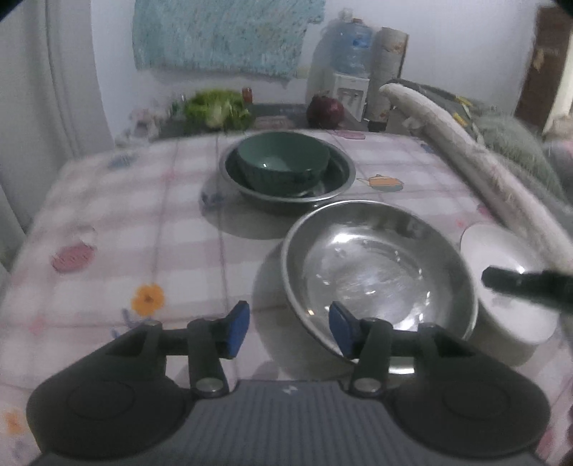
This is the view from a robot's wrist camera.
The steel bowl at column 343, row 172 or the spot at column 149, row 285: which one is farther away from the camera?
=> the steel bowl at column 343, row 172
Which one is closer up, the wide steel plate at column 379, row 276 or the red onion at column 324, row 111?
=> the wide steel plate
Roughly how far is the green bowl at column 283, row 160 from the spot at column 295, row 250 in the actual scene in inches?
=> approximately 6.5 in
